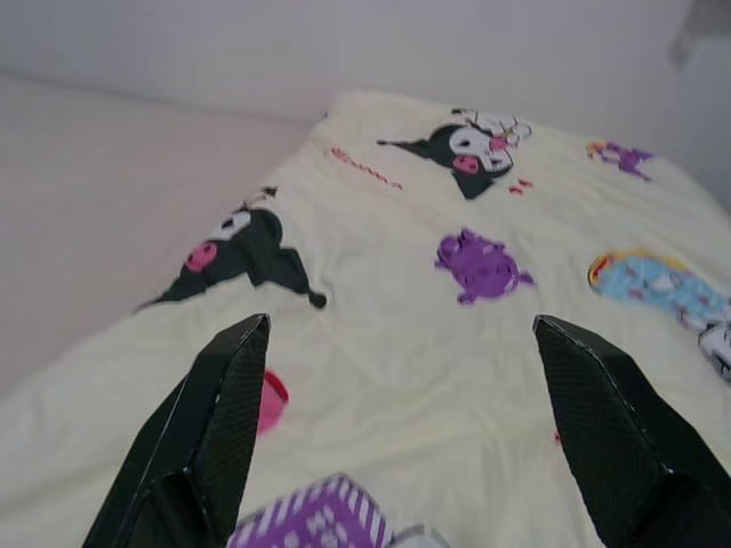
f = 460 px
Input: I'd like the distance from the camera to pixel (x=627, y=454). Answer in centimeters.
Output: Close to 7.4 centimeters.
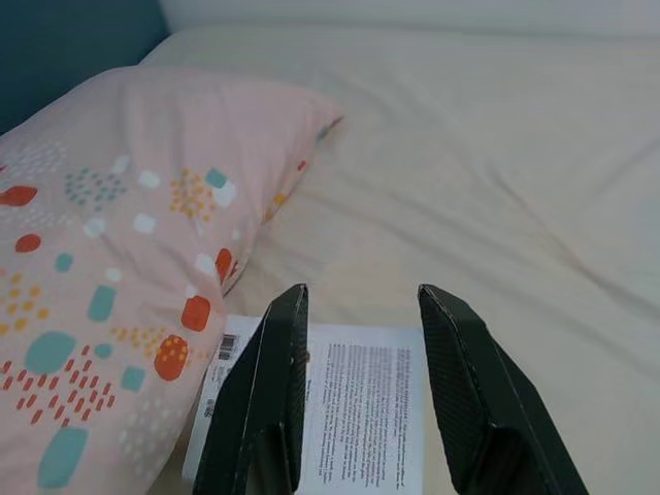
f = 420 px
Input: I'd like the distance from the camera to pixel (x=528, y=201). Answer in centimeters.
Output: Close to 52.4 centimeters.
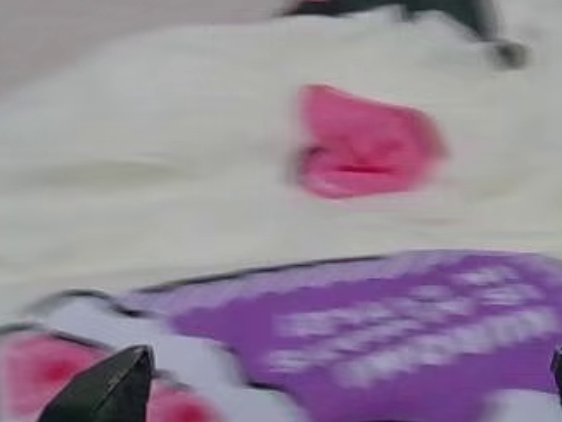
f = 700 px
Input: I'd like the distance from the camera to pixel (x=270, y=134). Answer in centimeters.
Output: Close to 32.8 centimeters.
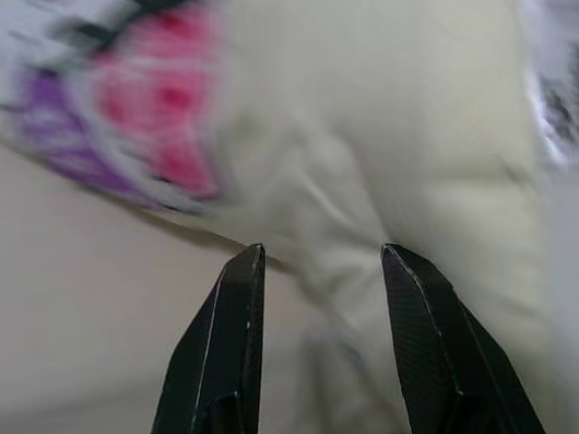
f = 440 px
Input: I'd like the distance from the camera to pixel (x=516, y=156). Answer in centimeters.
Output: Close to 9.2 centimeters.
